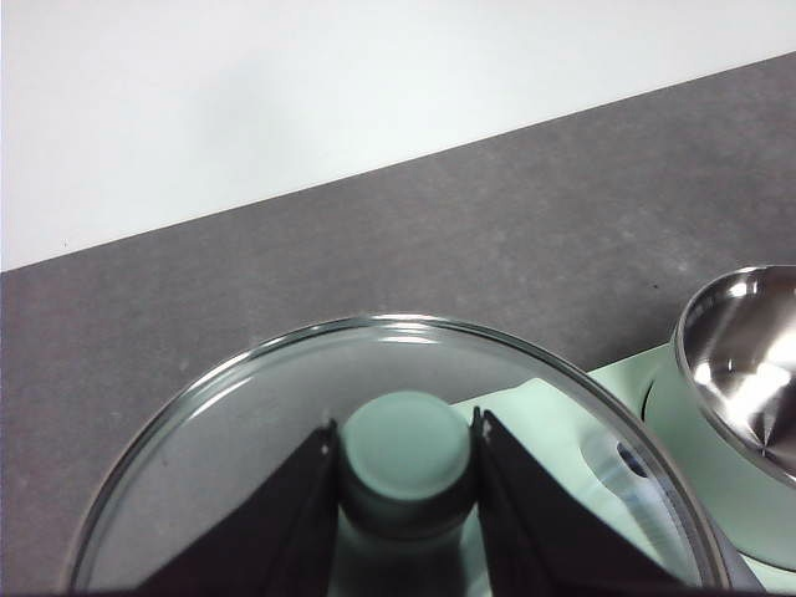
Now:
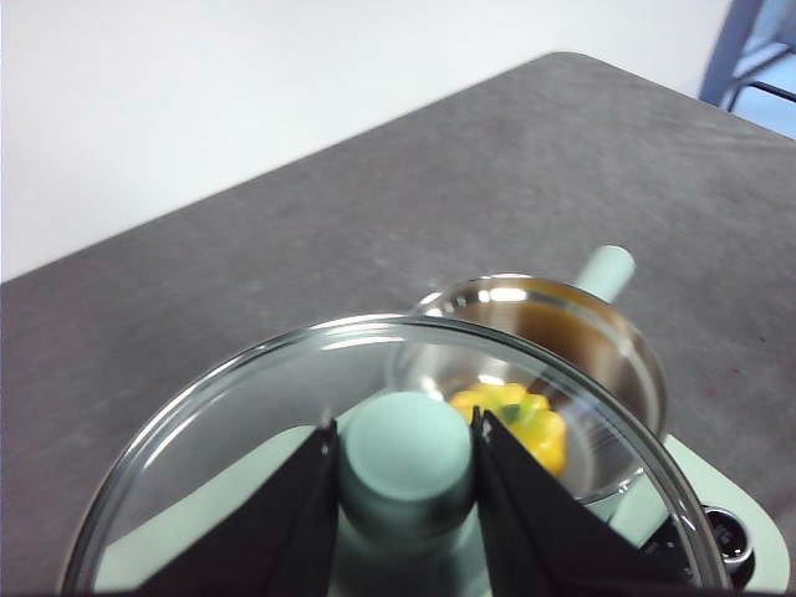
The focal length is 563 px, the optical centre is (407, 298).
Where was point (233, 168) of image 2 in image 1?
[489, 121]
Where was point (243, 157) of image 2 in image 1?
[501, 111]
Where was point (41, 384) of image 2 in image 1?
[314, 286]
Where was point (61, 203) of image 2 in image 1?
[346, 132]
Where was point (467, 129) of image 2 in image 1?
[737, 112]
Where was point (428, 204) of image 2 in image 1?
[685, 184]
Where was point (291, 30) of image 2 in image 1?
out of view
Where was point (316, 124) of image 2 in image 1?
[577, 87]
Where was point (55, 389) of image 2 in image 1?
[324, 292]
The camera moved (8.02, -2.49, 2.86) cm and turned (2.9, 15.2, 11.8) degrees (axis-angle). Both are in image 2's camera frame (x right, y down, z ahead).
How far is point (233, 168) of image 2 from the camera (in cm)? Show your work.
In image 1: (489, 121)
Lens distortion: small
Corrected for the turn = (489, 121) rotated by (-2.9, -15.2, -11.8) degrees = (305, 153)
Shift in x = 305 - 233 = 72 px
Pixels from centre = 305 - 407 = -102 px
Depth = (focal length * move right - pixels from centre * move ahead) / shift = (563 * 8.02 - (-102) * 2.86) / 72 = (4515.26 - (-291.72)) / 72 = 4806.98 / 72 = 66.8 cm
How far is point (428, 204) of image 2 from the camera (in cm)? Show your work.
In image 1: (685, 184)
Lens distortion: small
Corrected for the turn = (685, 184) rotated by (-2.9, -15.2, -11.8) degrees = (493, 187)
Shift in x = 493 - 428 = 65 px
Pixels from centre = 493 - 407 = 86 px
Depth = (focal length * move right - pixels from centre * move ahead) / shift = (563 * 8.02 - 86 * 2.86) / 65 = (4515.26 - 245.96) / 65 = 4269.3 / 65 = 65.7 cm
